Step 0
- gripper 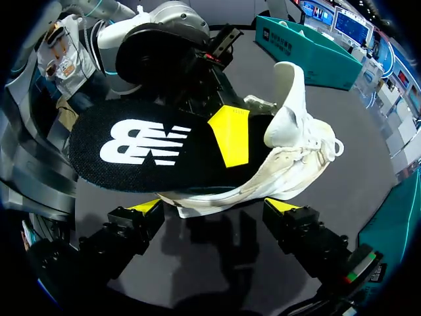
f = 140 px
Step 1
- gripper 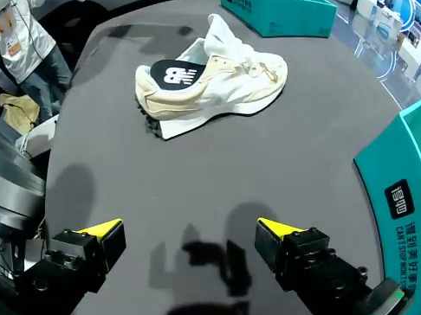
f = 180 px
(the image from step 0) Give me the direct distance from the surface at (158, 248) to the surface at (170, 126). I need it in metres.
~0.189 metres
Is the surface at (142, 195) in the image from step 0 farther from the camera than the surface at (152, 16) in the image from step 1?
no
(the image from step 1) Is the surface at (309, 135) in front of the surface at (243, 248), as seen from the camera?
no
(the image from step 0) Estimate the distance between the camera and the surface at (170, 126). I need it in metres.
~0.080 metres
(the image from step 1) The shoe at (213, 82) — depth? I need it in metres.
~0.244 metres
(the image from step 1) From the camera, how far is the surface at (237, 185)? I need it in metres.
~0.266 metres
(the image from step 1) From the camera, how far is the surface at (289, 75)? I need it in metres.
~0.365 metres
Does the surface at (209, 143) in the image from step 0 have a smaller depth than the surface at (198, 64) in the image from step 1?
yes
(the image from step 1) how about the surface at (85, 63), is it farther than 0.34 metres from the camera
yes
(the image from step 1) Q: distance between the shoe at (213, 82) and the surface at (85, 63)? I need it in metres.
~0.534 metres
